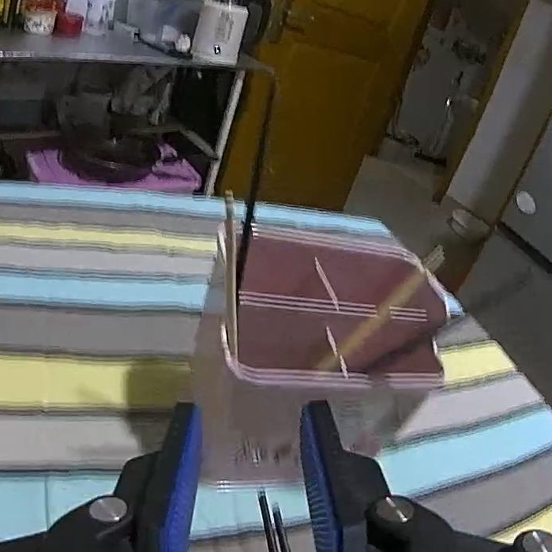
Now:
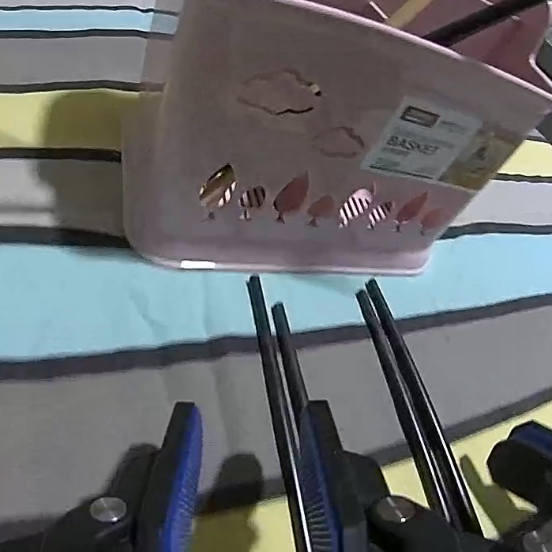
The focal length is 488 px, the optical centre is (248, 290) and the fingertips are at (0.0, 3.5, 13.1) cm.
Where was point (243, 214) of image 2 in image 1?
[256, 461]
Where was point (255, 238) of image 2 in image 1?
[263, 471]
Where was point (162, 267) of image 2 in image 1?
[208, 486]
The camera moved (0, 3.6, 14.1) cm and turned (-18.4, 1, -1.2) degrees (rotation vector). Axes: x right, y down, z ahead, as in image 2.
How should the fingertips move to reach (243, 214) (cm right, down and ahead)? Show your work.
In image 1: (256, 461)
Lens distortion: too large to triangulate
Estimated depth ≈ 17.3 cm
Right of the camera = (x - centre x) · depth / focal length = (243 - 248) · 17.3 / 488 = -0.2 cm
Down from the camera = (y - centre y) · depth / focal length = (214 - 290) · 17.3 / 488 = -2.7 cm
From the fingertips = (right, down, depth) - fingertips = (-0.2, -2.7, 17.3) - (0.0, 3.5, 13.1) = (-0.2, -6.2, 4.2) cm
Between the fingers? no
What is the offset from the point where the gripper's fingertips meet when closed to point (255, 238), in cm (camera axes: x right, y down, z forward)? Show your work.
In image 1: (263, 471)
Lens distortion: too large to triangulate
Estimated depth ≈ 18.5 cm
Right of the camera = (x - centre x) · depth / focal length = (255 - 248) · 18.5 / 488 = 0.3 cm
Down from the camera = (y - centre y) · depth / focal length = (238 - 290) · 18.5 / 488 = -2.0 cm
From the fingertips = (right, down, depth) - fingertips = (0.3, -2.0, 18.5) - (0.0, 3.5, 13.1) = (0.3, -5.5, 5.4) cm
Between the fingers? no
